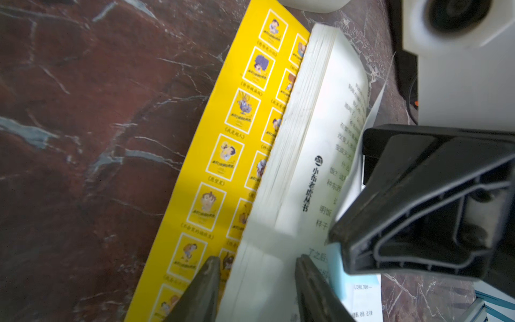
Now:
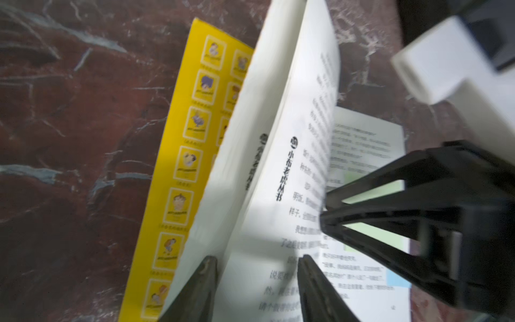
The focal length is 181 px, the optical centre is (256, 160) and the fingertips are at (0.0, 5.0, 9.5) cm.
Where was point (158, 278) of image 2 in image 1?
[172, 286]
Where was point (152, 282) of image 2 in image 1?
[164, 288]
